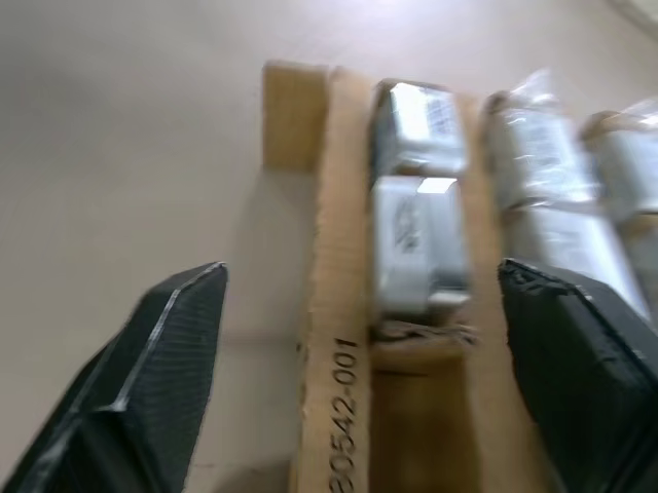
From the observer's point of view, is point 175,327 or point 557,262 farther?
point 557,262

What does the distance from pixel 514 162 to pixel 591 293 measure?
0.078m

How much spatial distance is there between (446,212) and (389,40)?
16.8 centimetres

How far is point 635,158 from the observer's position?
0.468 feet

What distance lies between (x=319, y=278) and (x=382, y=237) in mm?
21

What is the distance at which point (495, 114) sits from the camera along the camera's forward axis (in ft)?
0.499

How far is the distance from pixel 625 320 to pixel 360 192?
85mm

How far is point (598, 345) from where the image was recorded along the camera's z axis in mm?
63

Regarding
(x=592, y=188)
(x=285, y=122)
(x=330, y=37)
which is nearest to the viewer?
(x=592, y=188)

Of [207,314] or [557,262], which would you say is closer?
[207,314]

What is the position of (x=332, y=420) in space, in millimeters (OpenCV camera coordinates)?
(1, 41, 93)

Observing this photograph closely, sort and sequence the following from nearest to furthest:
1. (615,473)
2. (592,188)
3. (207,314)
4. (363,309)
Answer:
(615,473) < (207,314) < (363,309) < (592,188)

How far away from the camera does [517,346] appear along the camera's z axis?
0.087m

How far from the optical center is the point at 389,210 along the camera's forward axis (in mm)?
115

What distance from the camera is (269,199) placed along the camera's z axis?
0.165m

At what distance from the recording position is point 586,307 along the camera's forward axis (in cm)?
6.8

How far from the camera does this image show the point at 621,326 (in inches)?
2.48

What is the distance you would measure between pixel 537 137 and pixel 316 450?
124mm

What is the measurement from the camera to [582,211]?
0.126 m

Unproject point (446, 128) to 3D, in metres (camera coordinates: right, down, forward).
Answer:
(0.040, -0.037, 0.135)

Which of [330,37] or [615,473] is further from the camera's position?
[330,37]

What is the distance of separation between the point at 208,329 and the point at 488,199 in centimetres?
10.1

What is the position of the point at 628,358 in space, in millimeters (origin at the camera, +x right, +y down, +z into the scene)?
(44, 17, 59)
